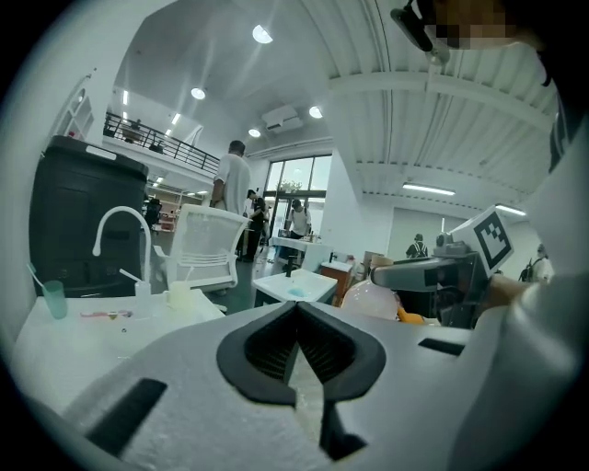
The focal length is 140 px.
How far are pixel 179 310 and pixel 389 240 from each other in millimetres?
5032

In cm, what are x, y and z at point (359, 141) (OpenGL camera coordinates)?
(115.1, 163.2, -207.0)

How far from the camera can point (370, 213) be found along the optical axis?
4.336 m

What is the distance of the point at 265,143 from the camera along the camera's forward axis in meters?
6.123

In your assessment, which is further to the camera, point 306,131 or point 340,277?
point 306,131

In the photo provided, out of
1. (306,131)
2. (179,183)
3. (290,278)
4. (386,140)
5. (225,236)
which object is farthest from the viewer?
(306,131)

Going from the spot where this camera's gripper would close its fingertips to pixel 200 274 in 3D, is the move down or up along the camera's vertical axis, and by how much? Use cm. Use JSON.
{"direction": "down", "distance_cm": 21.2}

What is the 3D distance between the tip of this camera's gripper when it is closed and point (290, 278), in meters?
1.071

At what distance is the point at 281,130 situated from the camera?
5063 mm

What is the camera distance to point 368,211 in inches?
172.08

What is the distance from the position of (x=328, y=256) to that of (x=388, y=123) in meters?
2.287

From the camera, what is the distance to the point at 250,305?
1.359 meters

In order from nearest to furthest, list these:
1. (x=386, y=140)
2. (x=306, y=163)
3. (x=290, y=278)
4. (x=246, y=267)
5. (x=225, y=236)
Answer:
1. (x=225, y=236)
2. (x=290, y=278)
3. (x=386, y=140)
4. (x=246, y=267)
5. (x=306, y=163)

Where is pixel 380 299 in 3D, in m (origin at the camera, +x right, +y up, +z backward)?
(0.107, -0.083, -0.147)

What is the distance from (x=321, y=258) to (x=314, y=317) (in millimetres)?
2059

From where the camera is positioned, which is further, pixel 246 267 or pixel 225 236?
pixel 246 267

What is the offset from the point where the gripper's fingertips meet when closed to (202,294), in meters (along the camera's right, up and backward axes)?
(-0.431, -0.231, -0.427)

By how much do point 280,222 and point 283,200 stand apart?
1.041 meters

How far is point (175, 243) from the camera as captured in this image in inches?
24.79

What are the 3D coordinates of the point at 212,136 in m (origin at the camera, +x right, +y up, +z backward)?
(-3.474, 4.082, -4.664)

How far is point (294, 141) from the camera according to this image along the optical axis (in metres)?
5.356

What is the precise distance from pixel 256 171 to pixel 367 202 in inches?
222.51

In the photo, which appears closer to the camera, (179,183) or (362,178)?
(362,178)

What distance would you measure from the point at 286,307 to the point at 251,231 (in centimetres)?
329.4

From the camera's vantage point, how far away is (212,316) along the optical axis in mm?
425

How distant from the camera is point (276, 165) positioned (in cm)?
666.4

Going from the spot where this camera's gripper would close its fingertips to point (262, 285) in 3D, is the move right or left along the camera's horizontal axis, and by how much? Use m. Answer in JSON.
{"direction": "left", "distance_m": 0.214}
